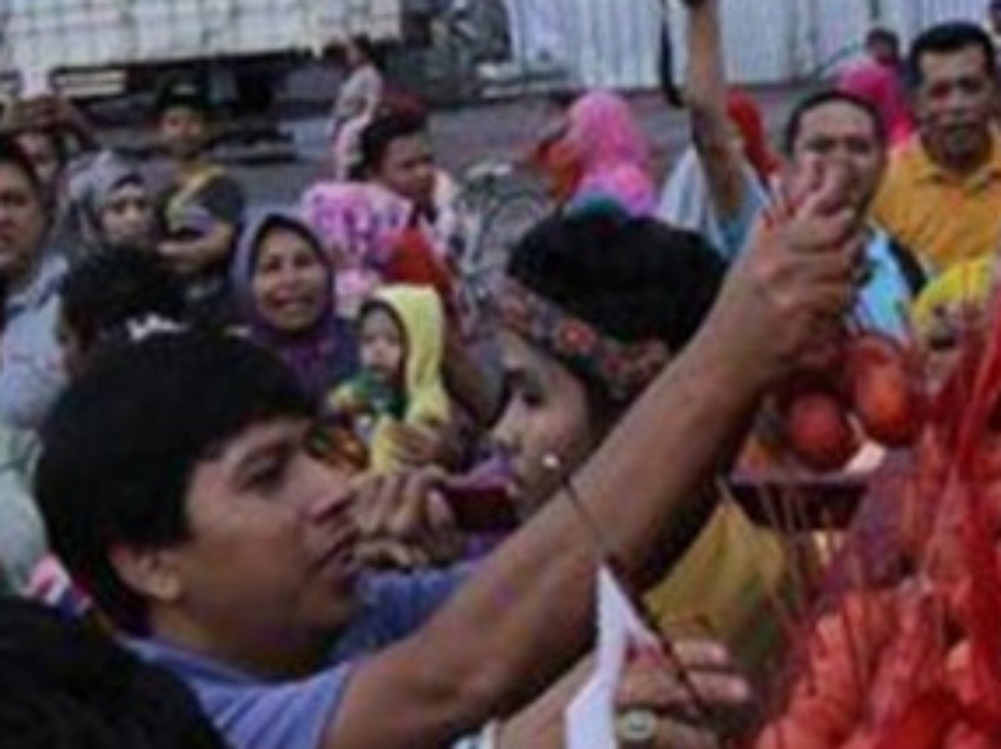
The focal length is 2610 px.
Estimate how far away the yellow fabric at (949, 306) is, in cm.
292.6
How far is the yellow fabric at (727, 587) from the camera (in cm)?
285.4
